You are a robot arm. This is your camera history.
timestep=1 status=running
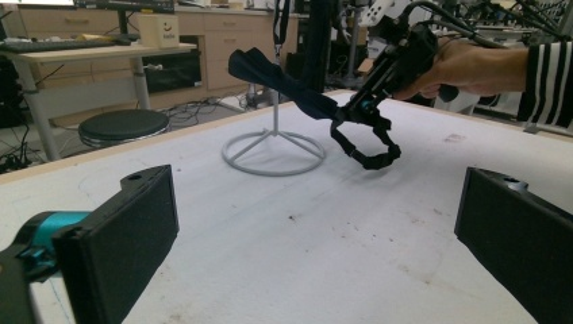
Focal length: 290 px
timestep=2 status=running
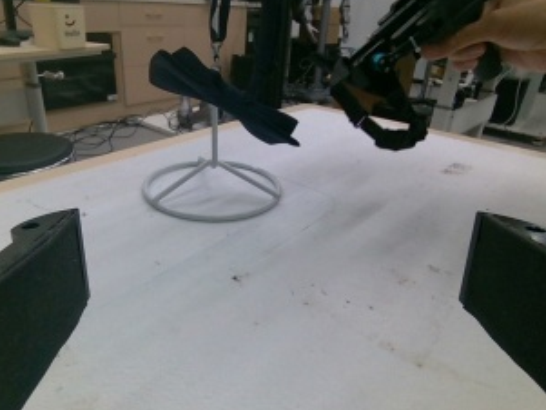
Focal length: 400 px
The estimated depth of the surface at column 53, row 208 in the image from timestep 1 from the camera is 271 millimetres.
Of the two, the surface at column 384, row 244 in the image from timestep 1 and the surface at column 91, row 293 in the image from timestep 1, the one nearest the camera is the surface at column 91, row 293 in the image from timestep 1.
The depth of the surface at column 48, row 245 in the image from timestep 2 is 70 millimetres.
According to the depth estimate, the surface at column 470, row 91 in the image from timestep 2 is 2594 millimetres from the camera.
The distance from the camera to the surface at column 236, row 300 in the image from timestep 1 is 193 millimetres.
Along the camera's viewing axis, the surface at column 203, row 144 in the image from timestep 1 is 415 millimetres out.
